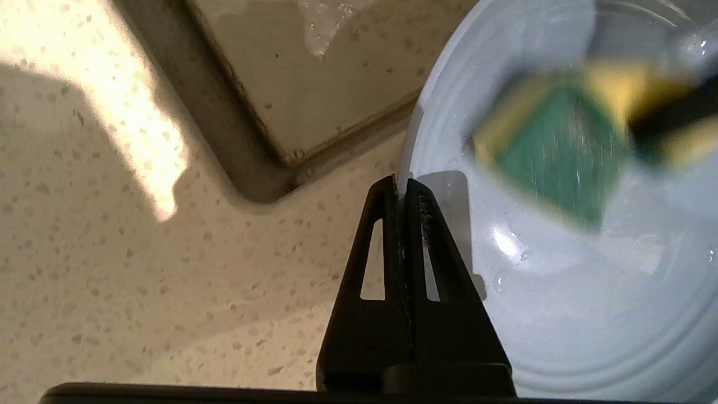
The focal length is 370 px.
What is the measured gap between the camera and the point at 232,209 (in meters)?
0.146

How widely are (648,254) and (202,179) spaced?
0.642ft

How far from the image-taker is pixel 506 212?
0.497ft

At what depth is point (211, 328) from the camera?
147 mm

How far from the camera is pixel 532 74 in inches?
5.63

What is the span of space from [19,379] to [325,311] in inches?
4.55

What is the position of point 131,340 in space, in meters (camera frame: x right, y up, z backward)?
(-0.089, -0.052, -0.142)

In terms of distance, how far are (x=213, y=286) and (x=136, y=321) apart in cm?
3.2

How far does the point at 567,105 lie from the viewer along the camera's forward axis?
0.137m

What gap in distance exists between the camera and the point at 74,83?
0.134 meters

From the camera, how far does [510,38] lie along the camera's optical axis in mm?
134

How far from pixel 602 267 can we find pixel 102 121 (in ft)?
0.702

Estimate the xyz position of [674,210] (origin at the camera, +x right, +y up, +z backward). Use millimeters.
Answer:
(141, -1, -162)

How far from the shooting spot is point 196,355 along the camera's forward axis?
0.147 metres

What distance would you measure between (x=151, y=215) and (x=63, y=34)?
0.072 m

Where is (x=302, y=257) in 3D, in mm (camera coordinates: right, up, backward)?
(-24, -20, -151)

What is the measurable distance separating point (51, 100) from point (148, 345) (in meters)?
0.098

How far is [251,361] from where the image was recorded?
15.1cm
